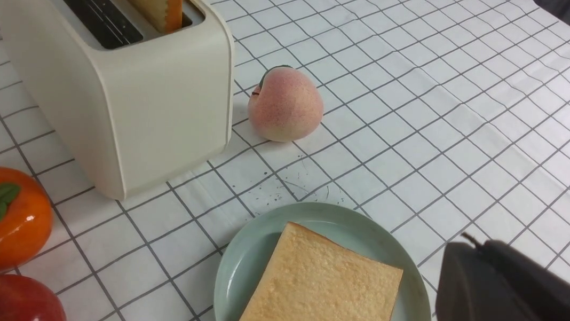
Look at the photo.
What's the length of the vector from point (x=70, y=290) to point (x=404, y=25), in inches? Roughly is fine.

Just about 24 inches.

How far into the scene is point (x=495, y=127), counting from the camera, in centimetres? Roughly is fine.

I'd say 64 centimetres.

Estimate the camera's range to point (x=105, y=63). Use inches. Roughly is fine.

Point (x=105, y=63) sits about 13 inches away.

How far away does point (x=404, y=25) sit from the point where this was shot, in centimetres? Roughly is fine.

Point (x=404, y=25) sits about 76 centimetres away.

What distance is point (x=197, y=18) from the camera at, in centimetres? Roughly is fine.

It's roughly 38 centimetres from the lens.

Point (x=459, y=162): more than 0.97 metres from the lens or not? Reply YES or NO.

NO

